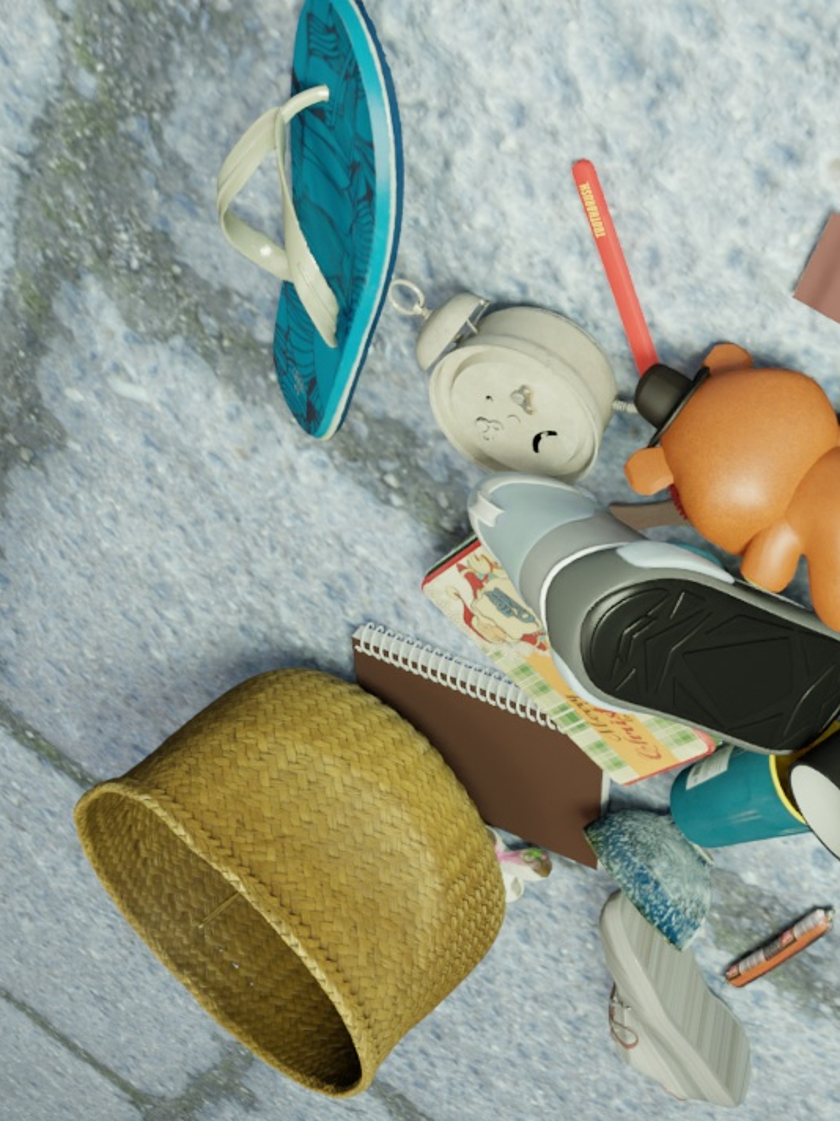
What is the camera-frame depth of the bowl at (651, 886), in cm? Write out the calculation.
Opposite edges: (597, 819), (702, 924)
Real size parallel to the image plane ≈ 10.8 cm
Size in pixels = sqrt((702 - 597)^2 + (924 - 819)^2) = 148 px
Focal length ≈ 1440 px
Distance from the camera = focal length * real size / size in pixels = 1440 * 10.8 / 148 = 105.1 cm
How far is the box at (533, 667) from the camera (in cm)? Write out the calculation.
Opposite edges: (434, 565), (676, 769)
Real size parallel to the image plane ≈ 20.7 cm
Size in pixels = sqrt((676 - 434)^2 + (769 - 565)^2) = 317 px
Distance from the camera = focal length * real size / size in pixels = 1440 * 20.7 / 317 = 94.0 cm
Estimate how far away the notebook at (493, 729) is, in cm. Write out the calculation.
Opposite edges: (353, 632), (596, 865)
Real size parallel to the image plane ≈ 25.6 cm
Size in pixels = sqrt((596 - 353)^2 + (865 - 632)^2) = 337 px
Distance from the camera = focal length * real size / size in pixels = 1440 * 25.6 / 337 = 109.4 cm
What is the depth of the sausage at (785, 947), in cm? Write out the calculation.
Opposite edges: (727, 982), (834, 910)
Real size parallel to the image plane ≈ 9.8 cm
Size in pixels = sqrt((834 - 727)^2 + (982 - 910)^2) = 129 px
Distance from the camera = focal length * real size / size in pixels = 1440 * 9.8 / 129 = 109.4 cm
